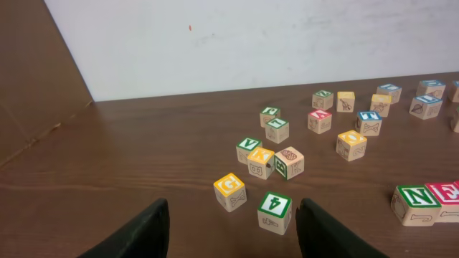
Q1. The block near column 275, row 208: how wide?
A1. 0.037 meters

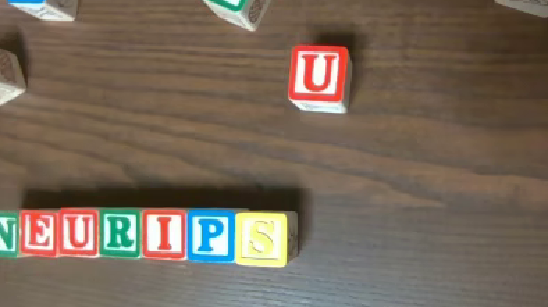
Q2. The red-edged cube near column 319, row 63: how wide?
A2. 0.033 meters

